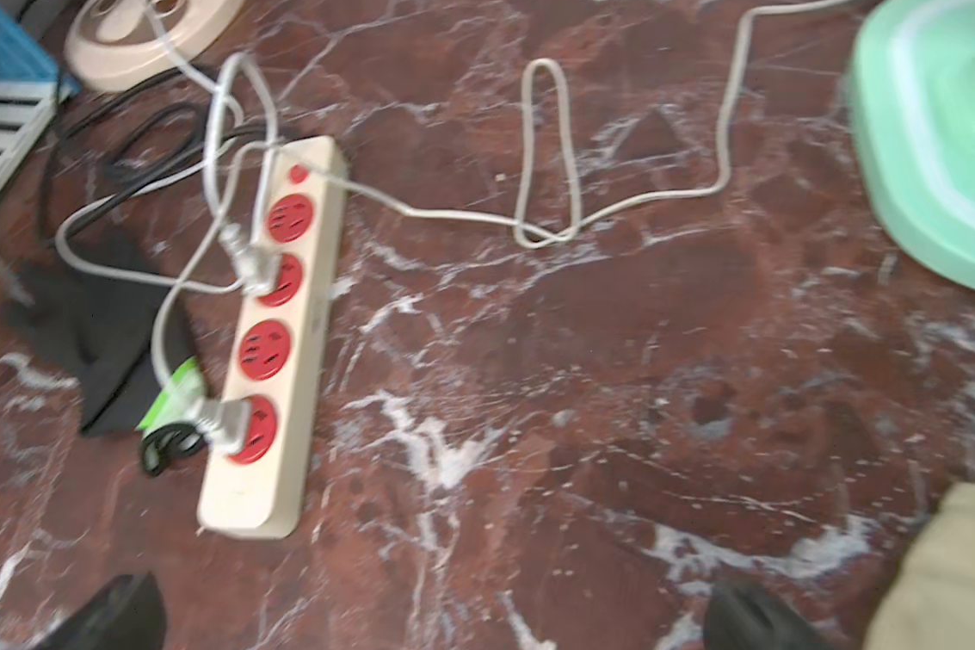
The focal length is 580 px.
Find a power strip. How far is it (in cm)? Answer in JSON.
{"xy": [250, 503], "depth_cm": 30.5}
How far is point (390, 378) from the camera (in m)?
0.347
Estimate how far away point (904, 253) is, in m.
0.292
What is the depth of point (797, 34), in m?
0.375
